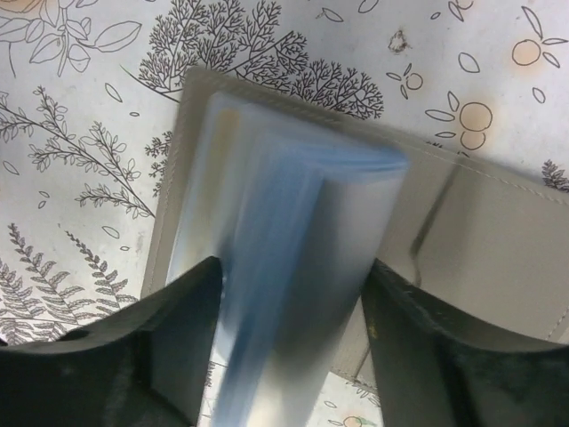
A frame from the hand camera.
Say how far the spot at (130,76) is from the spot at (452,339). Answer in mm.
141

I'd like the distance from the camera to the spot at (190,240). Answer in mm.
160

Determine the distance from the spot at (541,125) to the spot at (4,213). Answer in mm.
224

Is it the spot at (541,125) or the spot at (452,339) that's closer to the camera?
spot at (452,339)

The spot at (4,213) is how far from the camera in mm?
178

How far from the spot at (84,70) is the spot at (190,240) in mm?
78

